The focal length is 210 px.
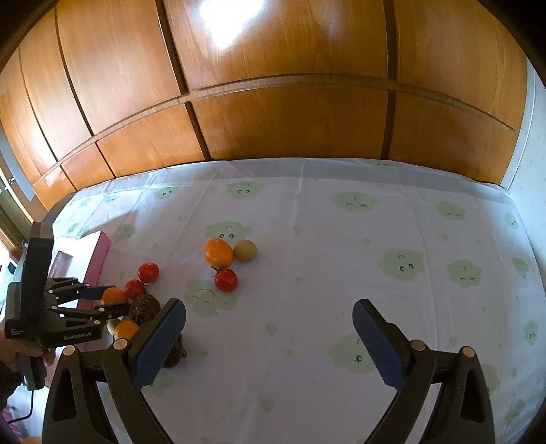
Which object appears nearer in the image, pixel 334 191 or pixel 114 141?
pixel 334 191

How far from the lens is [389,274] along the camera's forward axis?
212 millimetres

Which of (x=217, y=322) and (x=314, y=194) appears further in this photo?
(x=314, y=194)

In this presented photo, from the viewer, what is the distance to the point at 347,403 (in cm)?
13.6

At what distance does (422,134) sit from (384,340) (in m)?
0.402

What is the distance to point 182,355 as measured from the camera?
175 mm

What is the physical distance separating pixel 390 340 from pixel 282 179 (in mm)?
311

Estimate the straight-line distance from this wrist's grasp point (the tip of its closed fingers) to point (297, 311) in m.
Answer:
0.089

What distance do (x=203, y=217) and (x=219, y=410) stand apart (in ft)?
0.863

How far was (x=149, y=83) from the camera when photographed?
0.293 meters

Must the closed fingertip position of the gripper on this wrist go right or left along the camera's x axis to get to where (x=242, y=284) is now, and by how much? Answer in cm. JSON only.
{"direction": "left", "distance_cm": 3.1}

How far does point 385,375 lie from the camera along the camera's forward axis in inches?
2.46

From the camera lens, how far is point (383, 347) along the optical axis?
6.9cm

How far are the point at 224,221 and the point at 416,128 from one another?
1.260 ft

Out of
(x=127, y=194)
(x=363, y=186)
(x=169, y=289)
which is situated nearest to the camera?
(x=169, y=289)

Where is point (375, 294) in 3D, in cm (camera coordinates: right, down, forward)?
(11.5, 6.0, 20.0)

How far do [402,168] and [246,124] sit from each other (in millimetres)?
312

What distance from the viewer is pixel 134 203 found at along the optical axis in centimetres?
37.6

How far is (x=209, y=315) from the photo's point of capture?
0.698ft

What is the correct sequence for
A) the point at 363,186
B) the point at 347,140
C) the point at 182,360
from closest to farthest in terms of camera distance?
the point at 182,360 < the point at 363,186 < the point at 347,140

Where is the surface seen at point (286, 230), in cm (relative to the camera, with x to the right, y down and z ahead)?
(2.2, -1.1, 27.3)

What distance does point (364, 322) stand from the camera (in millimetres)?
90

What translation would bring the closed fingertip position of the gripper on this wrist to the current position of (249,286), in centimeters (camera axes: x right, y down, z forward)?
(-2.3, 1.6, 10.1)

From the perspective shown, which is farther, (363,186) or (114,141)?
(114,141)

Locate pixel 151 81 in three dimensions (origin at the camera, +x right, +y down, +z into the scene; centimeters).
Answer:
(-24.2, -32.5, 29.0)

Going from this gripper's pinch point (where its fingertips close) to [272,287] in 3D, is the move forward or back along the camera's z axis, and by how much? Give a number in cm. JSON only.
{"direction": "forward", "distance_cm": 9.6}

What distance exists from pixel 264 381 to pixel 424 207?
32.3cm
